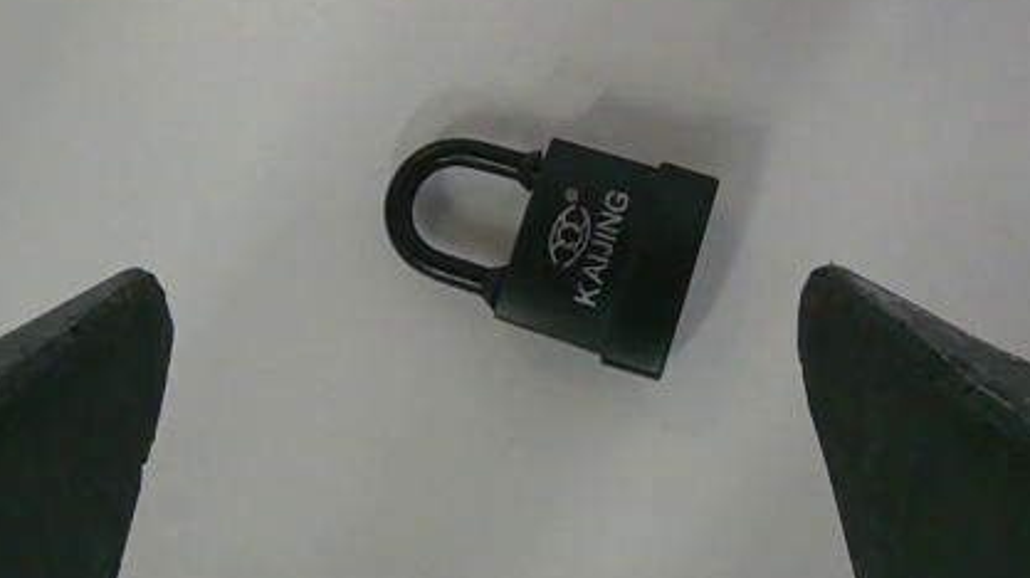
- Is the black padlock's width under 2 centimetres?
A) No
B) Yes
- A
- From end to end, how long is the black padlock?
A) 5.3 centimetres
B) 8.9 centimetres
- B
